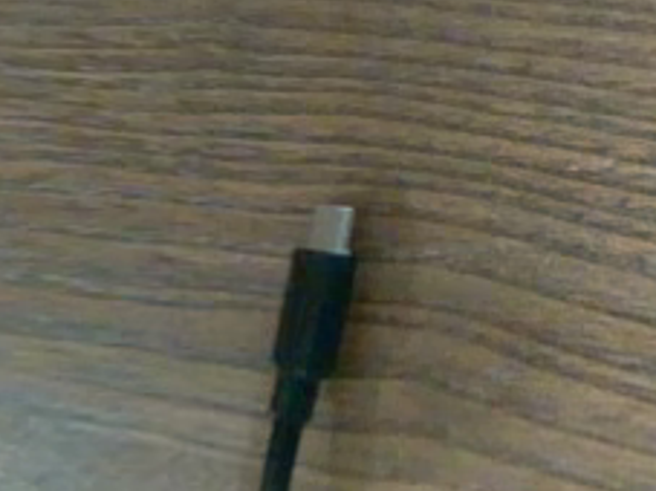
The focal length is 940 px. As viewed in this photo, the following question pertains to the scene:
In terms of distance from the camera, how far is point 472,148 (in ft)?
0.454

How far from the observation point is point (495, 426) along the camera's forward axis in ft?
0.448

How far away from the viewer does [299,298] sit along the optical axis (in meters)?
0.138

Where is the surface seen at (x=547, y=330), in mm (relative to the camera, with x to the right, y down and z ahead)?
(31, 12, 134)

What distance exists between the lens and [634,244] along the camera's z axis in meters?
0.131

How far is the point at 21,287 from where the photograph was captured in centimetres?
16.3

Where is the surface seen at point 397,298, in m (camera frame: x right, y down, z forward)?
(0.010, 0.008, 0.141)

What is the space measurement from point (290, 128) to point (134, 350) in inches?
1.79

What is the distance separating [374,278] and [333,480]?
32 millimetres

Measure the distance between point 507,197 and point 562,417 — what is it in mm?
32

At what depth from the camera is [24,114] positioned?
16.4 centimetres

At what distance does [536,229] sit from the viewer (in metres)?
0.135

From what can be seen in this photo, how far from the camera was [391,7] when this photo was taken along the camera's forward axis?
143 millimetres

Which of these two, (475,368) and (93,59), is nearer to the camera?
(475,368)

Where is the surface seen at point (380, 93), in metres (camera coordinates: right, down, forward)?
(0.008, -0.023, 0.143)

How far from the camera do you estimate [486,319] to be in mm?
137

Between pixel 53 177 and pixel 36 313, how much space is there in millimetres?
24

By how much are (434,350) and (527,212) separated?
0.024 meters

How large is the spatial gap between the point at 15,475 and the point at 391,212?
0.268 feet

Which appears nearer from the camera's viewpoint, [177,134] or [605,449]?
[605,449]

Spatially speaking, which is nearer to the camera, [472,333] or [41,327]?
[472,333]
